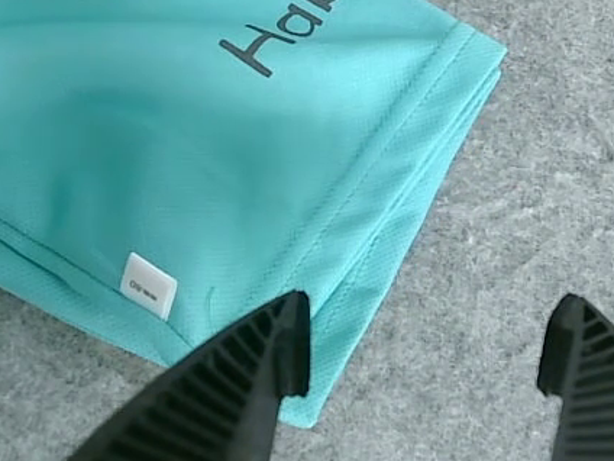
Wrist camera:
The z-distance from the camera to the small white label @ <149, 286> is 18.6 centimetres.
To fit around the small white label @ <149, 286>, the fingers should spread 1.1 centimetres.
